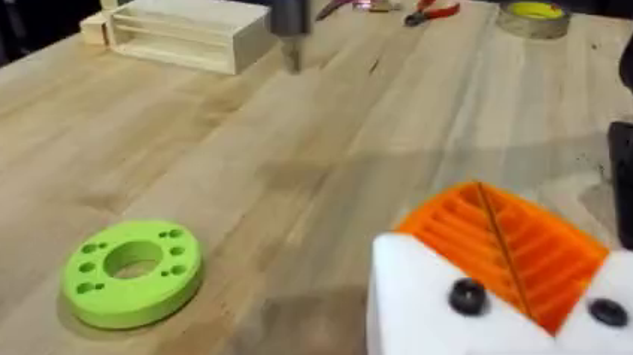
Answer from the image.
Edge to edge, the lime-green disc at (x=118, y=302) spans 0.09 m.
From the lens, the pale wooden slotted box at (x=184, y=30) is about 0.67 m away.
